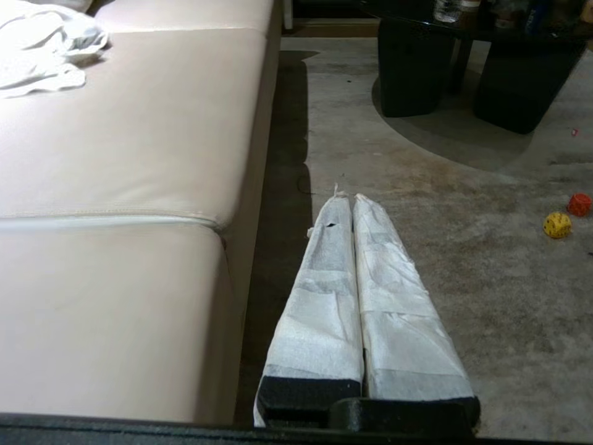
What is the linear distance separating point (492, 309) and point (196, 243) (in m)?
0.731

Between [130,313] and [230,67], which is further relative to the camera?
[230,67]

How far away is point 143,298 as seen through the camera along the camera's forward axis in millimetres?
409

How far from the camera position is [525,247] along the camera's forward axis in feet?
3.388

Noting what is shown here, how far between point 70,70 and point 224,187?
48.5 centimetres

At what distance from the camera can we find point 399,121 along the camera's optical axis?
5.035ft

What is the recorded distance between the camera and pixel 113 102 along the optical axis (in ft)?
2.378

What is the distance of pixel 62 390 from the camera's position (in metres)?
0.334

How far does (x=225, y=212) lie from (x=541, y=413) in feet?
2.290

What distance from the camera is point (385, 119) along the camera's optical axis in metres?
1.545

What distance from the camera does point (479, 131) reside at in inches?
57.76

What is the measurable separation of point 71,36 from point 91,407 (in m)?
0.856

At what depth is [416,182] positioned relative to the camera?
1.250 meters

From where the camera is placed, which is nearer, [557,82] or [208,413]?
[208,413]

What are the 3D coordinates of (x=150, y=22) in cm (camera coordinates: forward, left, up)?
(111.6, 40.0, 54.9)

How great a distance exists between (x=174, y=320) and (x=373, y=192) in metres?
0.897

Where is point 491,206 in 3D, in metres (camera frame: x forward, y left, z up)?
(1.156, -0.579, 0.048)

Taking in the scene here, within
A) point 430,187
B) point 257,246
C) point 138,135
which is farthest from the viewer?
point 430,187

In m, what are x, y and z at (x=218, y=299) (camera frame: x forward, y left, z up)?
(0.447, 0.086, -0.086)

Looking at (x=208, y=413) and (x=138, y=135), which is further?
(x=138, y=135)

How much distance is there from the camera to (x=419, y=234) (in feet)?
3.540

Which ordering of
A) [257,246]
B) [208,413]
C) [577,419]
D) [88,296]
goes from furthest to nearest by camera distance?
[257,246] > [577,419] > [88,296] > [208,413]

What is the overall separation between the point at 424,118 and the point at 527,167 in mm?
428
